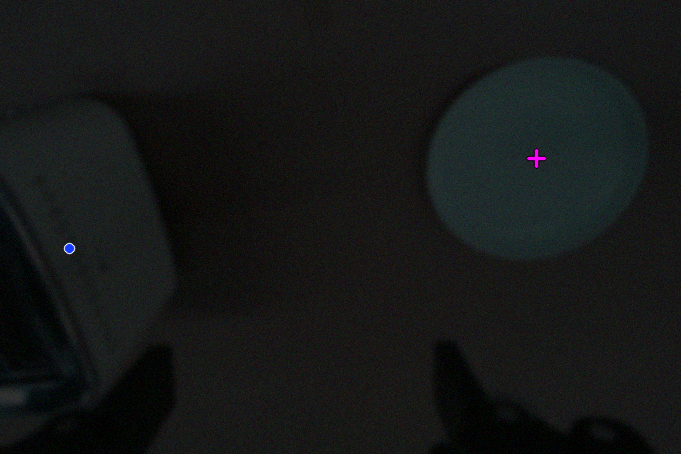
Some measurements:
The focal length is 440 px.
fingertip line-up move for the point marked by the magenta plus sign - Right 0.21 m; up 0.07 m
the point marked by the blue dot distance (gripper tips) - 0.27 m
